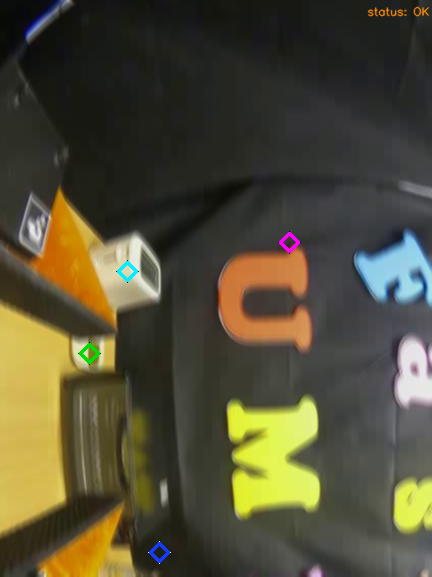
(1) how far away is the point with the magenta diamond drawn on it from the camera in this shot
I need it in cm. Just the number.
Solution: 99.2
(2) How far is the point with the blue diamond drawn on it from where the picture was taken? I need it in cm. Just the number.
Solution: 70.5
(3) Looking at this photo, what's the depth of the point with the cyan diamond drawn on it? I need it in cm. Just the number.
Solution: 71.0
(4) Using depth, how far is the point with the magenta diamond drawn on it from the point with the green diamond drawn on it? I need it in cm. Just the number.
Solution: 70.5
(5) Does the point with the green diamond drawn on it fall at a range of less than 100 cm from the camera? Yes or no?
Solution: Yes
